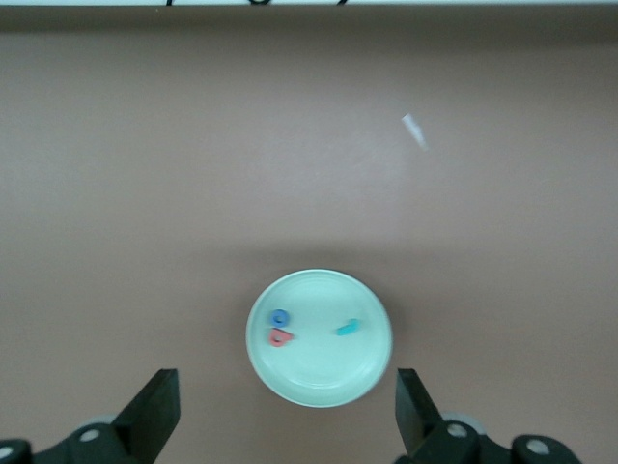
**Question:** Estimate the distance from the camera to the point at (146, 152). [mm]
**Answer:** 533

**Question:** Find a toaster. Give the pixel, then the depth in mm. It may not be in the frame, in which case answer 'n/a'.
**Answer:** n/a

**Question:** If I'm looking through this camera, how far away is the point at (519, 349) (mm)?
**Answer:** 521

**Question:** At which pixel can you see the green plate, and how far away, in mm? It may not be in the frame, in which case answer 'n/a'.
**Answer:** (319, 382), 540 mm

